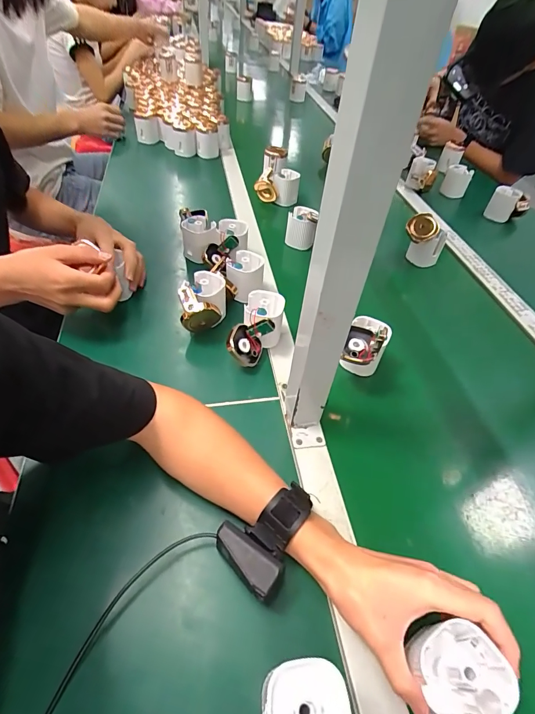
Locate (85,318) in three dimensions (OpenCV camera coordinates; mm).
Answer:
(-285, -60, 577)

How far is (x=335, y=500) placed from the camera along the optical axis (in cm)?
40.5

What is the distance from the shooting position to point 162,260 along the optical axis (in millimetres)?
1303

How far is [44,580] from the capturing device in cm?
33.6

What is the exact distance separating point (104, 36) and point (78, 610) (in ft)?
7.438

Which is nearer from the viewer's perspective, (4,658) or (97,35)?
(4,658)

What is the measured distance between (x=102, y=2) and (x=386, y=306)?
1975mm

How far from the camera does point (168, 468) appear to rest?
14.88 inches

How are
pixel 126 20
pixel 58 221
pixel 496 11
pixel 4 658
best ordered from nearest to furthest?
pixel 4 658
pixel 58 221
pixel 496 11
pixel 126 20

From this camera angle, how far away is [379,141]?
0.824 feet

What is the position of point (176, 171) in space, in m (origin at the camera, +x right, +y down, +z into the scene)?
(-0.272, -0.552, 1.096)

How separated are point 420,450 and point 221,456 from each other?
289 mm

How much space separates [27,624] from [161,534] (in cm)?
12.4

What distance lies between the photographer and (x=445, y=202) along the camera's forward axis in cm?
101.2

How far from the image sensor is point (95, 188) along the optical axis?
128.9 centimetres

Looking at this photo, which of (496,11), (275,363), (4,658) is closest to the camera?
(4,658)

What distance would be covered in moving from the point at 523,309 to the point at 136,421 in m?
0.688

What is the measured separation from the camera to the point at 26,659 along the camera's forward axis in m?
0.304

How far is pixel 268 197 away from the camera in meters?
0.894

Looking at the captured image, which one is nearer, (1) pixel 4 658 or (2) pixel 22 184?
(1) pixel 4 658

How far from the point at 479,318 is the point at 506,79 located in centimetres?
89.3

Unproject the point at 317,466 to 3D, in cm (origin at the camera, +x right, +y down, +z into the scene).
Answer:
(5.8, 12.7, 42.9)

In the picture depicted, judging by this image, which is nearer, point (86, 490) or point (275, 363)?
point (86, 490)
